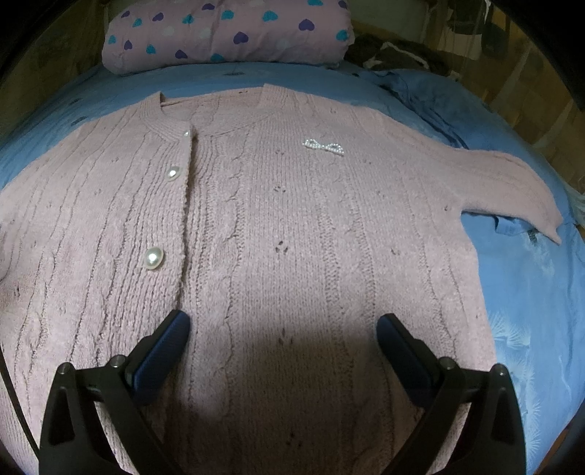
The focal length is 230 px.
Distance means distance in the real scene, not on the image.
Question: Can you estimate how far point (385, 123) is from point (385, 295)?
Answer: about 22.8 centimeters

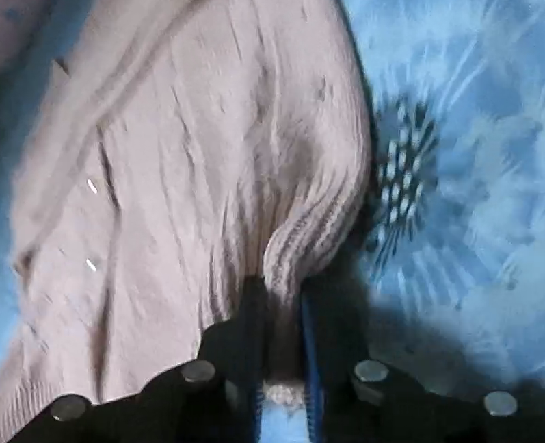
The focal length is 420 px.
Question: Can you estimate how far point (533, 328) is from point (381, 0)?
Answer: about 12.5 centimeters

